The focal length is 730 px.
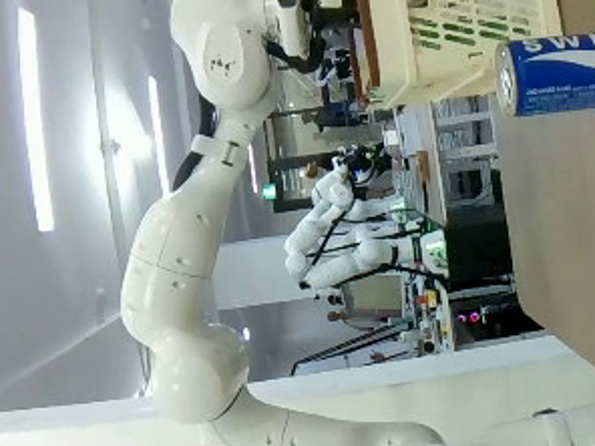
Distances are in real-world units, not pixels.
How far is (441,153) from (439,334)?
0.858m

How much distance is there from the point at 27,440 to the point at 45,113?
6.248 ft

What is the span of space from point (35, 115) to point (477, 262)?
7.446 feet

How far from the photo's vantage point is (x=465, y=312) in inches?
152.41

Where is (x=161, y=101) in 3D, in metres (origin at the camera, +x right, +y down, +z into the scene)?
(-1.050, -0.919, 5.395)

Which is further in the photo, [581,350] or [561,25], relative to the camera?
[581,350]

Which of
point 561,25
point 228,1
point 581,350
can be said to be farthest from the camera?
point 228,1

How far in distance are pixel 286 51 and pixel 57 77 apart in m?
3.086

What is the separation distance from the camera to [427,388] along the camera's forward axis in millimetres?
1780

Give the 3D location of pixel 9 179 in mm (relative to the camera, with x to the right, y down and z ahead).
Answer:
(-1269, -190, 2986)

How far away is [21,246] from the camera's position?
3.019 metres

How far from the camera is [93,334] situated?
366.8 centimetres

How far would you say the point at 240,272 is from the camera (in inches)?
221.39

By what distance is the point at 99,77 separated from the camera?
13.813ft

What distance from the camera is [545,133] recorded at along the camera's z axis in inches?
32.28

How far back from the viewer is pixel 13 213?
298.0 cm

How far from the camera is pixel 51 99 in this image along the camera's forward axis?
353.7cm

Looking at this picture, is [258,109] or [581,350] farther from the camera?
[258,109]

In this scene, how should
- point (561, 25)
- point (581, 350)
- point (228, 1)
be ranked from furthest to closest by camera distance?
point (228, 1)
point (581, 350)
point (561, 25)

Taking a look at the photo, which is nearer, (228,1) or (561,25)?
(561,25)

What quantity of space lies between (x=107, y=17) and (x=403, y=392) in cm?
347.1

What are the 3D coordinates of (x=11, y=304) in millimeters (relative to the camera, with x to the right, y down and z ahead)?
(-1210, 327, 2852)

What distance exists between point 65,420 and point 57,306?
1.328 m
